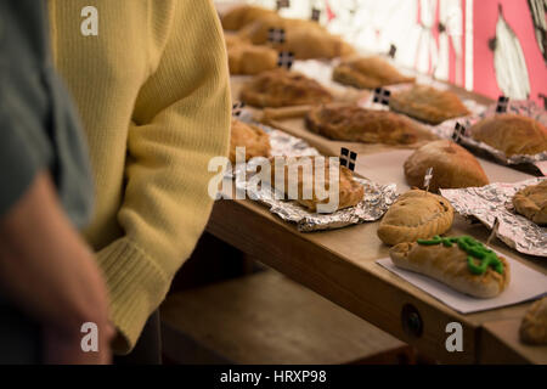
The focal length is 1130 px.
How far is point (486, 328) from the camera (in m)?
1.426
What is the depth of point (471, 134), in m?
2.100
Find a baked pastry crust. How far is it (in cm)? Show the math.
Location: (364, 125)
Endpoints: (306, 117), (434, 136)
Apparent size = √((434 - 306)² + (136 - 117)²) = 129 px
True size ≈ 24.4 cm
Depth = focal length · true size / apparent size = 1130 · 24.4 / 129 = 213.7 cm
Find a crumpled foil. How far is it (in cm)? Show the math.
Location: (299, 212)
Endpoints: (236, 164), (381, 215)
Apparent size = √((381 - 236)² + (215 - 164)²) = 154 px
True size ≈ 24.1 cm
Depth = focal length · true size / apparent size = 1130 · 24.1 / 154 = 176.8 cm
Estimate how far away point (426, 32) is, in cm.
266.7
